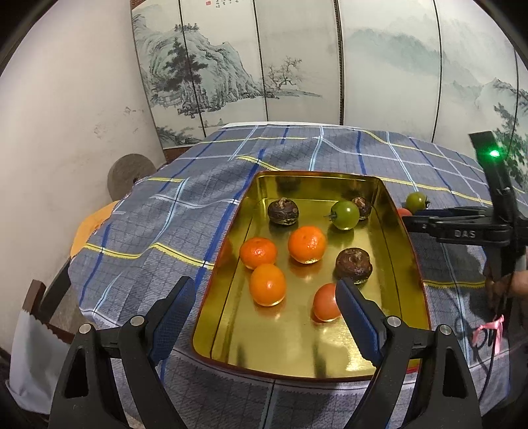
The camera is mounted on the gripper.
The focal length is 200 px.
The actual distance between the green fruit @ 343,212 and the dark fruit @ 283,212 is close to 73 mm.
The span of the dark fruit @ 283,212 from edge to edge is 39 mm.
The camera sees the green fruit @ 343,212 at a depth of 225 mm.
Of the two, the dark fruit @ 283,212 and the gold tray @ 279,340, the farther is the dark fruit.
